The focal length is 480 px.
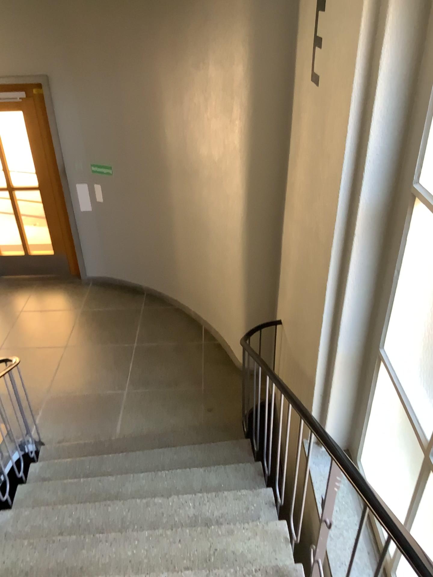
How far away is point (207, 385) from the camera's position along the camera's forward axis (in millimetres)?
4562

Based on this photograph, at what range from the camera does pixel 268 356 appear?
13.2ft

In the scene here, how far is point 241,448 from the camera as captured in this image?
3.58m

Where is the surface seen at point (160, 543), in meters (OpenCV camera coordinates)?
(-0.28, 1.33, 2.46)

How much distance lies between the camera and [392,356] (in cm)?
229

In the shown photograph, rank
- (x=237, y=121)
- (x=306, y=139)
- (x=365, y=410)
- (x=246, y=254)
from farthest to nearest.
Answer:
(x=246, y=254) > (x=237, y=121) > (x=306, y=139) > (x=365, y=410)

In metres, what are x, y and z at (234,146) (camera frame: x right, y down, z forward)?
(0.15, -1.06, 3.78)

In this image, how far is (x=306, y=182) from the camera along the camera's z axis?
3135 mm

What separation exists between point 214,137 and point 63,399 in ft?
8.80

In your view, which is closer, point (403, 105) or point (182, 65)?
point (403, 105)

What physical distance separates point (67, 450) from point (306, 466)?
2.12 meters

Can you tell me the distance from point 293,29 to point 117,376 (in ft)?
11.0

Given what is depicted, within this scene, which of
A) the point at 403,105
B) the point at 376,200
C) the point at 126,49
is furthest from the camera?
the point at 126,49

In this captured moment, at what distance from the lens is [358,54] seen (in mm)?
1893

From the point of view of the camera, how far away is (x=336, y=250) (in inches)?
91.7

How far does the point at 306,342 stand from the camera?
3283 mm

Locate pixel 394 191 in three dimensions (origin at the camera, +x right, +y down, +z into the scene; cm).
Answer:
(76, -39, 205)

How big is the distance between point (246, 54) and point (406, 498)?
9.37 ft

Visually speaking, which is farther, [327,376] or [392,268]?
[327,376]

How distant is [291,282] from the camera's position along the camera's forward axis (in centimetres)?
340

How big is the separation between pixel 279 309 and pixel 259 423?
838mm

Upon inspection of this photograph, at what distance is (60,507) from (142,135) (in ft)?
11.7

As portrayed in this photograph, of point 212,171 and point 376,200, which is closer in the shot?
point 376,200
